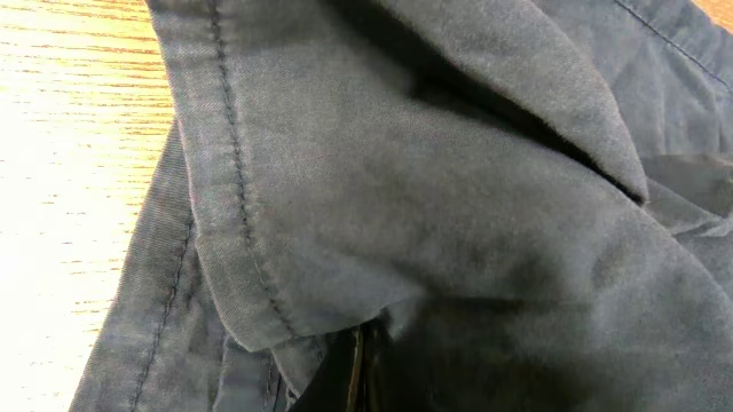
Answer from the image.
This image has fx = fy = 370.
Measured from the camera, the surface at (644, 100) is 6.4 inches away.
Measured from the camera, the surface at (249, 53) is 3.7 inches away.
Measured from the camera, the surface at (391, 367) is 2.7 inches away.
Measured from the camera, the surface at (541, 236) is 4.6 inches away.
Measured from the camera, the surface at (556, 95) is 5.2 inches away.
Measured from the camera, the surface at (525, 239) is 4.5 inches away.
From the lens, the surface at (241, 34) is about 3.7 inches away.
